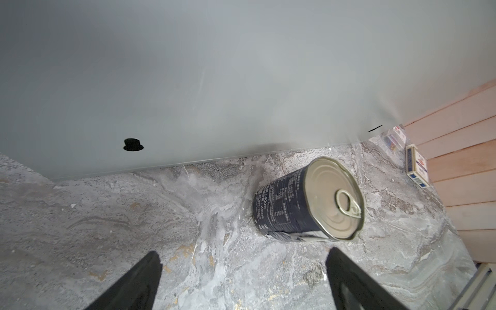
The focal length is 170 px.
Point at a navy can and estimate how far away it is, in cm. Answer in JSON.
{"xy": [309, 207], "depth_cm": 15.0}
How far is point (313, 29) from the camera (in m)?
0.090
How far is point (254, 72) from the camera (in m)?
0.106
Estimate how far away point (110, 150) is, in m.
0.143
